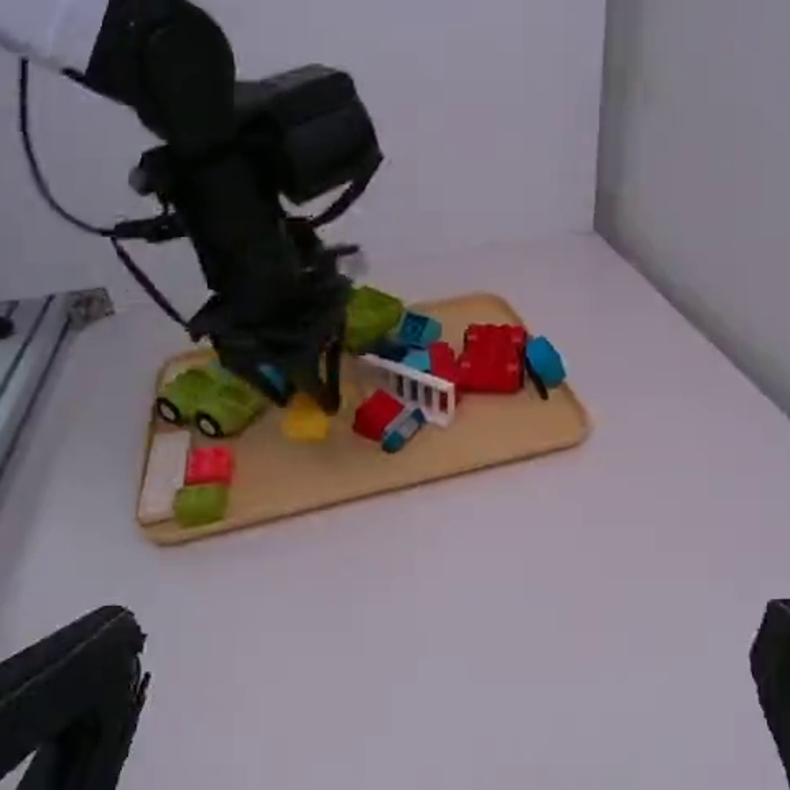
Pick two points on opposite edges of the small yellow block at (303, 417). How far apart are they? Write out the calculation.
Actual span ≈ 3.5 cm
Opposite edges: (283, 417), (328, 417)
Span in pixels = 328 − 283 = 45 px
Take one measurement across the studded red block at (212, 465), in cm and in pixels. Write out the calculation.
Actual span ≈ 3.9 cm
Opposite edges: (186, 465), (232, 465)
Span in pixels = 232 − 186 = 46 px
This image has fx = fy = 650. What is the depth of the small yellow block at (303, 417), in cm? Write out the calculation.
Distance from the camera = focal length × actual span ÷ span in pixels = 650 × 3.5 ÷ 45 = 50.6 cm
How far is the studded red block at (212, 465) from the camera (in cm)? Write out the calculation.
Distance from the camera = focal length × actual span ÷ span in pixels = 650 × 3.9 ÷ 46 = 55.1 cm
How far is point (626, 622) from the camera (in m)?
0.41
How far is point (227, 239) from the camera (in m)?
0.38
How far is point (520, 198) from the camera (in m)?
0.83
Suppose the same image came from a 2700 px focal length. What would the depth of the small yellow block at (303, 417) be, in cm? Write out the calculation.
Distance from the camera = focal length × actual span ÷ span in pixels = 2700 × 3.5 ÷ 45 = 210.0 cm
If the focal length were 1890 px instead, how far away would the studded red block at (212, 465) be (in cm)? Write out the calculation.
Distance from the camera = focal length × actual span ÷ span in pixels = 1890 × 3.9 ÷ 46 = 160.2 cm
